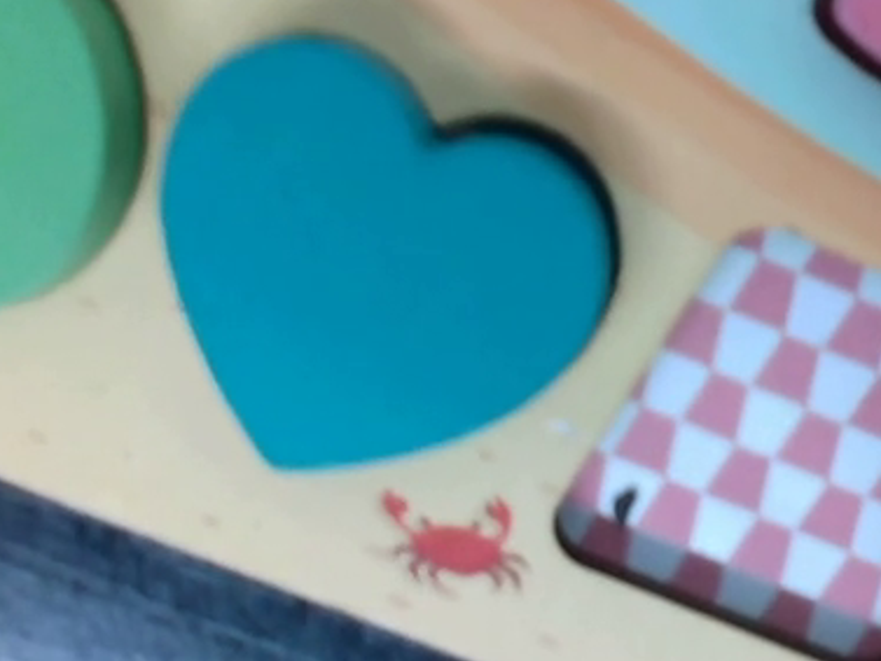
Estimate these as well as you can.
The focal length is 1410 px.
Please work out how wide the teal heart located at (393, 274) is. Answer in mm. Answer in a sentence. The real-world width of the teal heart located at (393, 274) is close to 28 millimeters.
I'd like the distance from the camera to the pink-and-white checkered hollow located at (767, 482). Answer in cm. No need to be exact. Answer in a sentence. Along the camera's viewing axis, the pink-and-white checkered hollow located at (767, 482) is 10 centimeters out.
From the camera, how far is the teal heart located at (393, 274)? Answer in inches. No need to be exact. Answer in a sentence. The camera is separated from the teal heart located at (393, 274) by 4 inches.
